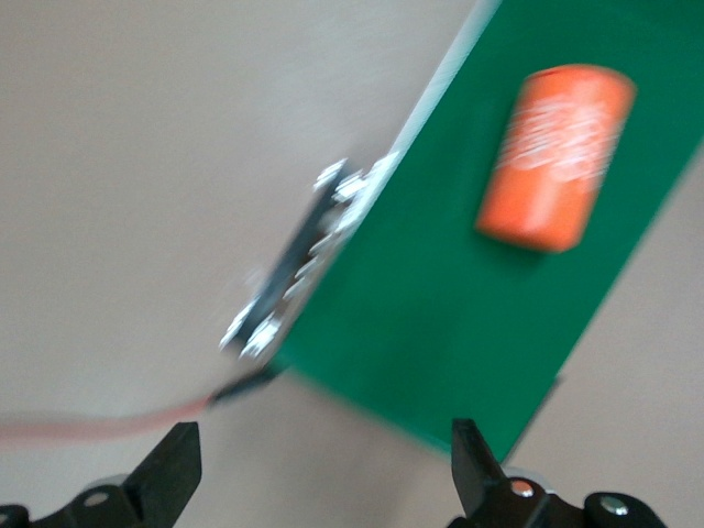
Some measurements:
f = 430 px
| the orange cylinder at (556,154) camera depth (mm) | 217 |
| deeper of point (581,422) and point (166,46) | point (581,422) |
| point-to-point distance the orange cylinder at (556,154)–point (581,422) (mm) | 224 |
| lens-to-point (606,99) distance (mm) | 217 |
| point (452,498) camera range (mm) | 326 |
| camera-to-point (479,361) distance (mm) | 244 |
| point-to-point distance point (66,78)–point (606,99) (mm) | 325 |
